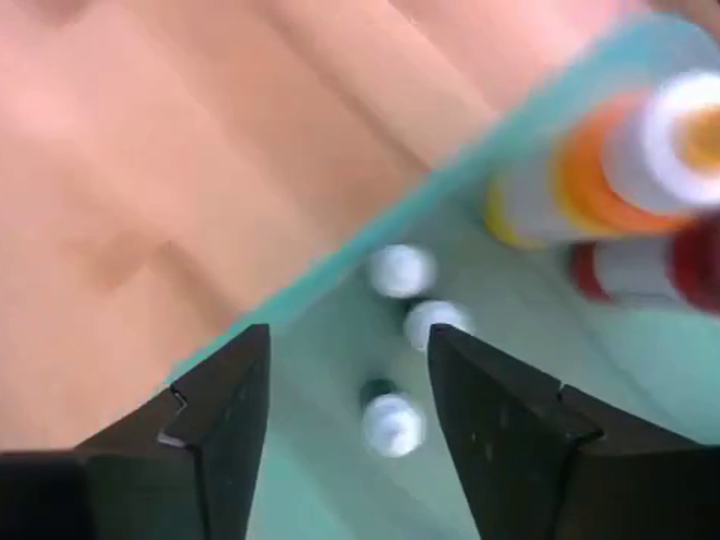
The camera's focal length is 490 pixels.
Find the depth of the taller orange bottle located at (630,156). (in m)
0.114 m
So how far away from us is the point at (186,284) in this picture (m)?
0.192 m
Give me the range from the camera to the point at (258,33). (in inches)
7.7 in
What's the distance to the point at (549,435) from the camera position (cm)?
6.7 cm
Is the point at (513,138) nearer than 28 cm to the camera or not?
Yes
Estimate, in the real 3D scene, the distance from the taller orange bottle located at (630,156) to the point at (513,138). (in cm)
9.1 cm
